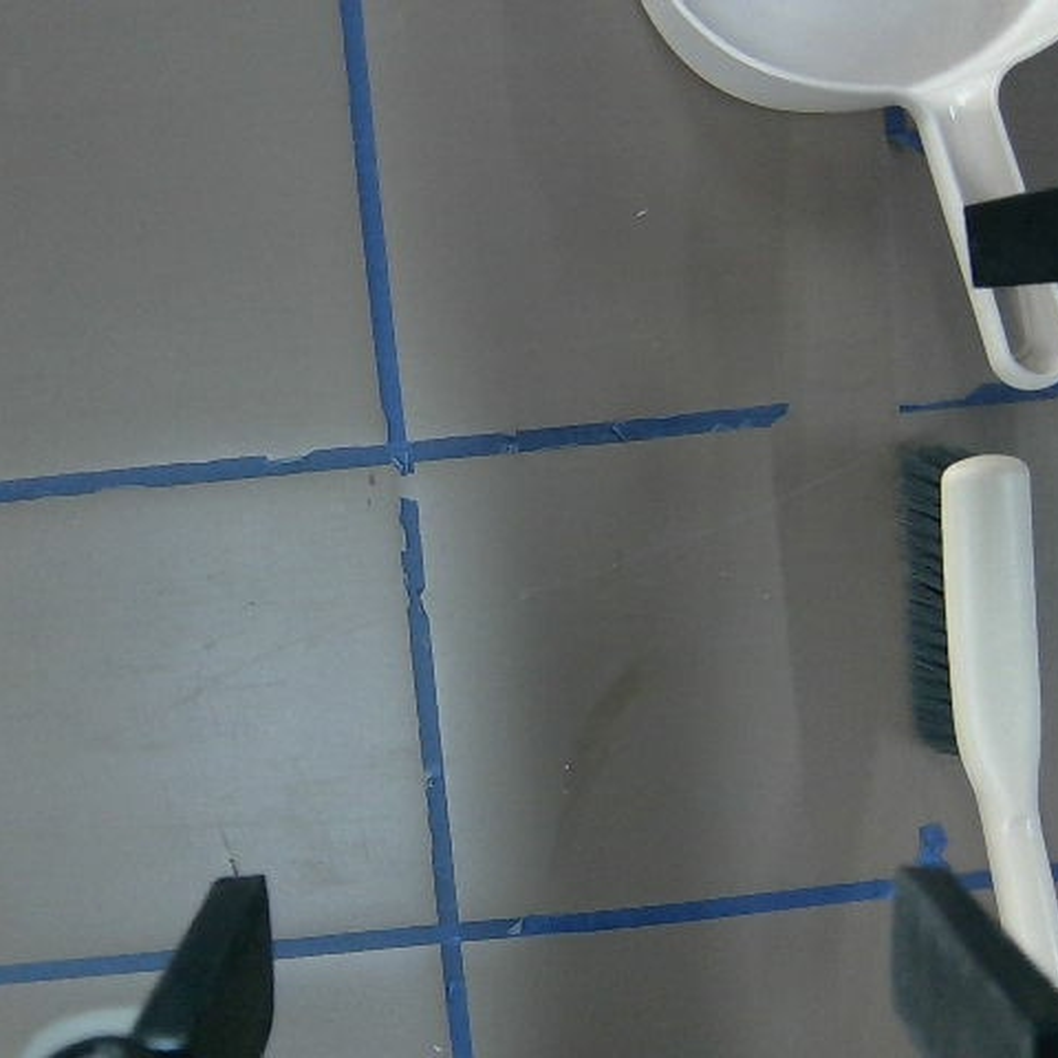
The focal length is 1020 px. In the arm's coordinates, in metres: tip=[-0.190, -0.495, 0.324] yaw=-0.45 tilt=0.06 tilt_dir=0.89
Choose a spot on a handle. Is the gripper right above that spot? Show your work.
Handle: pixel (1030, 353)
Where the gripper would land: (517, 616)
Error right in the picture ≈ 0.216 m
Error up in the picture ≈ 0.114 m
Picture right, in the arm's axes = (cos(yaw), sin(yaw)) = (cos(-0.45), sin(-0.45)) = (0.900, -0.435)
Picture up, in the arm's axes = (-sin(yaw), cos(yaw)) = (0.435, 0.900)
Move = error right × picture right + error up × picture up = 0.216 × (0.900, -0.435) + 0.114 × (0.435, 0.900) = (0.244, 0.009) m
Target = tip + move = (-0.190, -0.495) + (0.244, 0.009) = (0.054, -0.486) m
Distance to move = √(0.244² + 0.009²) = 0.244 m
Lined up (within 0.02 m)? 0.244 ≥ 0.02, so no
